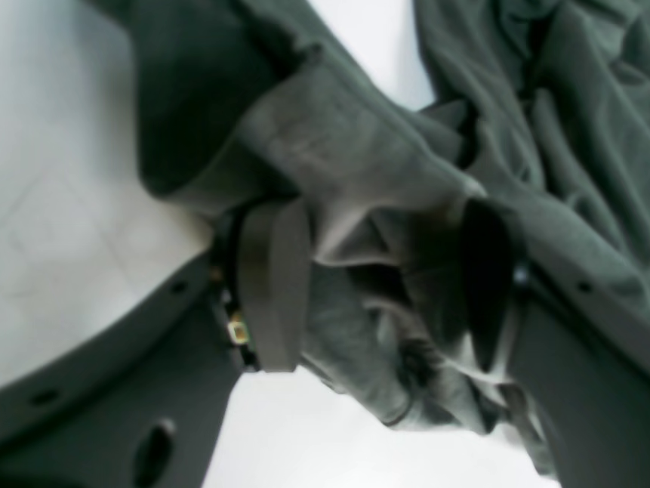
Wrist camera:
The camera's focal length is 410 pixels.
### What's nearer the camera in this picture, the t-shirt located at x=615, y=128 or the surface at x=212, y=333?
The surface at x=212, y=333 is the nearer one.

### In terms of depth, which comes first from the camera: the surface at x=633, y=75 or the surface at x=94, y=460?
The surface at x=94, y=460 is nearer the lens.

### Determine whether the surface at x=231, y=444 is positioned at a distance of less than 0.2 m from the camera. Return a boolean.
True

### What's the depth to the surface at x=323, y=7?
About 0.159 m from the camera.

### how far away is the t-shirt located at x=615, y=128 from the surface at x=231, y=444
Approximately 0.193 m.

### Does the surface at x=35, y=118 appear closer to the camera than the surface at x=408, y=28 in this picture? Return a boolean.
True

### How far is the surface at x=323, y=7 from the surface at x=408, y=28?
0.042 m

